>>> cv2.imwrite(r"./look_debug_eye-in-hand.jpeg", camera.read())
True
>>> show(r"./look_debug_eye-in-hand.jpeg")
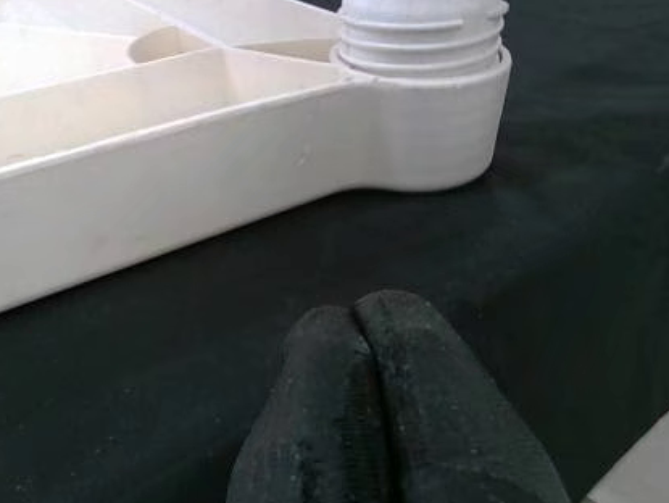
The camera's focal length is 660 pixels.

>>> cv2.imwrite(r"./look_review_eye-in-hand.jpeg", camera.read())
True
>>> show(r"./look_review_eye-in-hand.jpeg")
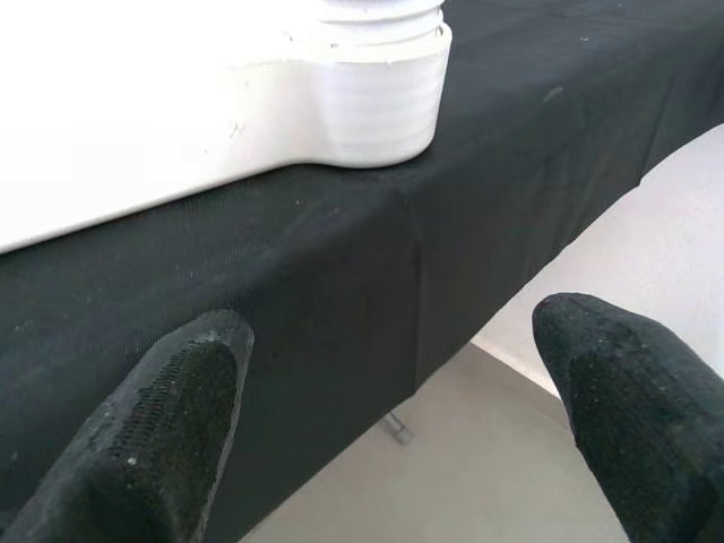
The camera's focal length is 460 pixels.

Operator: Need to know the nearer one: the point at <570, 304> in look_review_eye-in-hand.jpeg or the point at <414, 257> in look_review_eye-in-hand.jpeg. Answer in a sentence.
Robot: Between the point at <570, 304> in look_review_eye-in-hand.jpeg and the point at <414, 257> in look_review_eye-in-hand.jpeg, the one more in the foreground is the point at <570, 304> in look_review_eye-in-hand.jpeg.
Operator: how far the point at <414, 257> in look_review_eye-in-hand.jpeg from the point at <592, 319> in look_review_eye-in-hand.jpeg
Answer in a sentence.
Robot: As the crow flies, the point at <414, 257> in look_review_eye-in-hand.jpeg to the point at <592, 319> in look_review_eye-in-hand.jpeg is 4.9 inches.
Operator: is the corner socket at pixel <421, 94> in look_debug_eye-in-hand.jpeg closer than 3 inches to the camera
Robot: Nope
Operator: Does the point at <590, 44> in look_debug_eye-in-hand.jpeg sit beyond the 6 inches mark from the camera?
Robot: Yep
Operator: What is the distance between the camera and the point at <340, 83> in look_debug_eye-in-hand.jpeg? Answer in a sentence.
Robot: The distance between the lens and the point at <340, 83> in look_debug_eye-in-hand.jpeg is 8.2 inches.
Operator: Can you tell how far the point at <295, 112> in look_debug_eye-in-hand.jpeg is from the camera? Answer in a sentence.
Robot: The point at <295, 112> in look_debug_eye-in-hand.jpeg appears at a camera distance of 7.2 inches.
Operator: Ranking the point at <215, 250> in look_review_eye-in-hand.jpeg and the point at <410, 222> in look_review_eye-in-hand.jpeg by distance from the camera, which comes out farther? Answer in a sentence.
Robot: Between the point at <215, 250> in look_review_eye-in-hand.jpeg and the point at <410, 222> in look_review_eye-in-hand.jpeg, the one lying at greater depth is the point at <410, 222> in look_review_eye-in-hand.jpeg.
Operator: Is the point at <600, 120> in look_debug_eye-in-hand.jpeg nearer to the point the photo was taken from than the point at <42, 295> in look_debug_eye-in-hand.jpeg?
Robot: Nope
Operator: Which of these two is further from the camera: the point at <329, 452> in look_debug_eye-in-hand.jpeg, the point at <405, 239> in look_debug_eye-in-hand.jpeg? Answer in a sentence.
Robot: Between the point at <329, 452> in look_debug_eye-in-hand.jpeg and the point at <405, 239> in look_debug_eye-in-hand.jpeg, the one lying at greater depth is the point at <405, 239> in look_debug_eye-in-hand.jpeg.
